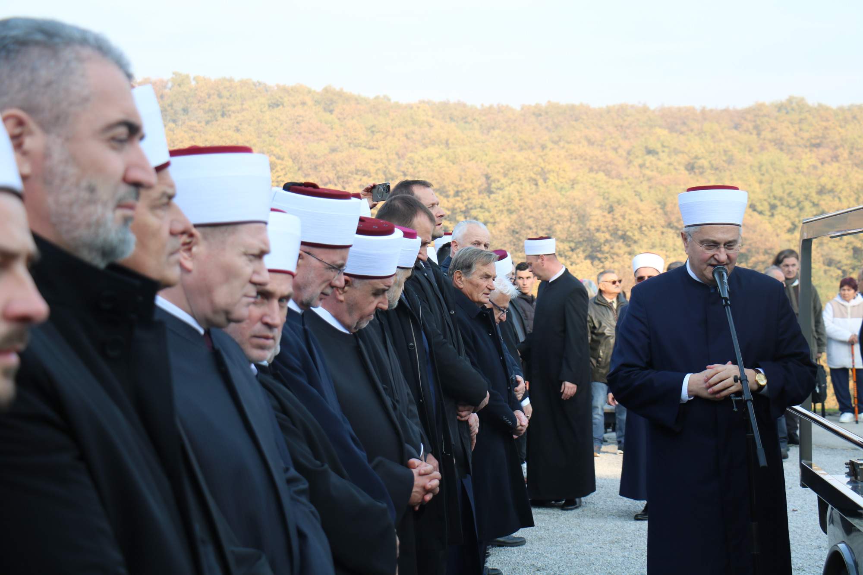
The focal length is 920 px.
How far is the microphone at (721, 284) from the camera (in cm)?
406.2
